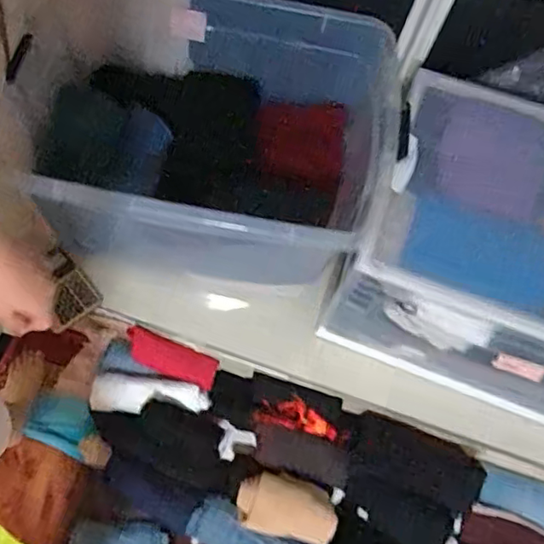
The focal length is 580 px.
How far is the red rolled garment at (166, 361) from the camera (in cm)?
133.7
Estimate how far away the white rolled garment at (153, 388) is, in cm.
130.2
